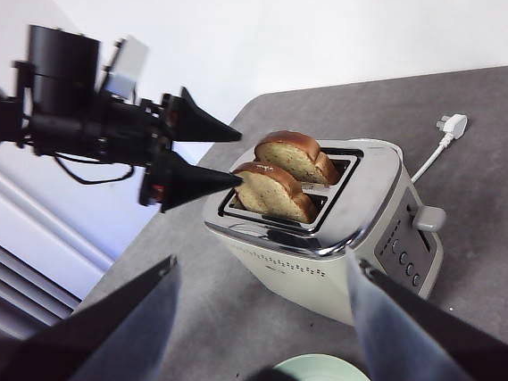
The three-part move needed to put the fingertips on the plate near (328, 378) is 74 mm to the right, 307 mm down and 245 mm forward.
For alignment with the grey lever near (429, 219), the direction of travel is right.
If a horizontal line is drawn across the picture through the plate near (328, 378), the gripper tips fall above it.
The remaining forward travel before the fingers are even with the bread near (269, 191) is 296 mm.
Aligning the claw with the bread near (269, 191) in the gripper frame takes 5 mm to the right and 91 mm down.
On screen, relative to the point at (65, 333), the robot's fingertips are higher.
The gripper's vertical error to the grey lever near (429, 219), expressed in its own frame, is 104 mm down.
